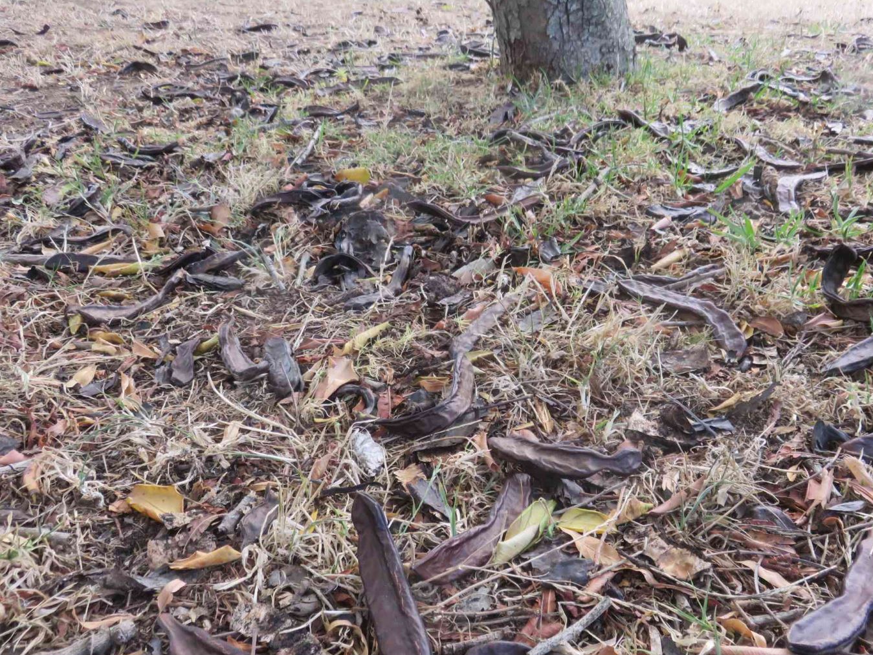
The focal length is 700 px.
Query: Let me know the length of the yellow leaf at [207, 558]. Answer in inches. Leave out the unit.
Result: 1.9
Query: If I drew a straight line from the curved seed pod at [391, 600] to the yellow leaf at [207, 558], how long would it be (inches)? Leave out the unit.
Result: 5.2
